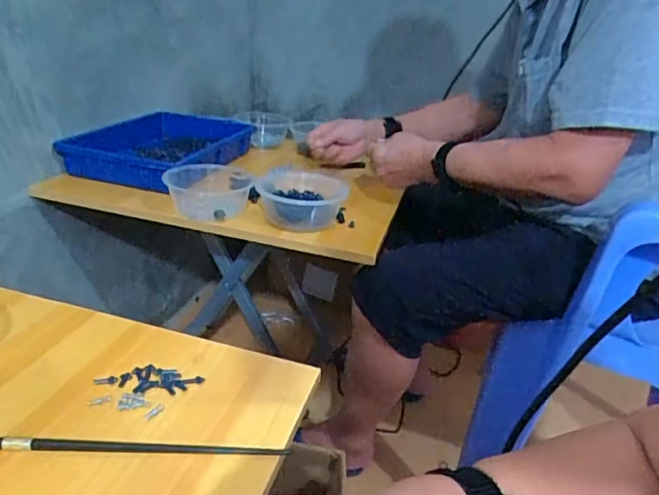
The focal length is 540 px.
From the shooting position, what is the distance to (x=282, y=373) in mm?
493

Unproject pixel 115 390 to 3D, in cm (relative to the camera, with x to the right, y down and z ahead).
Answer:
(-18.3, 12.2, 44.4)

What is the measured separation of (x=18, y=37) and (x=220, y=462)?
67.7 cm

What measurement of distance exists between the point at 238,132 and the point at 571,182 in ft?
1.957

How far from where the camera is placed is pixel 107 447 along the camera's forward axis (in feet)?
1.266

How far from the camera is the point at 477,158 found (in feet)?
2.247

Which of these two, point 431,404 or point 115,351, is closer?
point 115,351

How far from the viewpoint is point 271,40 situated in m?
1.149

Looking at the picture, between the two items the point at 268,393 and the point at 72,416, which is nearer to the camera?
the point at 72,416

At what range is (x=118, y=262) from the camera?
3.677ft

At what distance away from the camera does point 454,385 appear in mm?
1250

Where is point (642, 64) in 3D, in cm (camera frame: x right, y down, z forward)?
(32.5, -19.0, 58.6)

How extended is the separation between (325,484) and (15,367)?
506 millimetres

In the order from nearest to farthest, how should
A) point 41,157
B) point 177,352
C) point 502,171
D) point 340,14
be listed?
1. point 177,352
2. point 502,171
3. point 41,157
4. point 340,14

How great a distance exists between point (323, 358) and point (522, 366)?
0.587 m

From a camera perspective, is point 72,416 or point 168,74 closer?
point 72,416

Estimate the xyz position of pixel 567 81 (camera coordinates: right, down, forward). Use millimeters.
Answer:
(275, -192, 648)

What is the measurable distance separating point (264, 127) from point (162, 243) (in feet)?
1.086

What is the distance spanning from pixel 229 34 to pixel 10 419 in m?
0.856

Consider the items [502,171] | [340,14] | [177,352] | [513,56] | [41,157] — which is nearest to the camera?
[177,352]

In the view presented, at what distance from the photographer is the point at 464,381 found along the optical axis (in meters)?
1.257

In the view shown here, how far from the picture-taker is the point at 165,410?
429mm

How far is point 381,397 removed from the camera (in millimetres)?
863
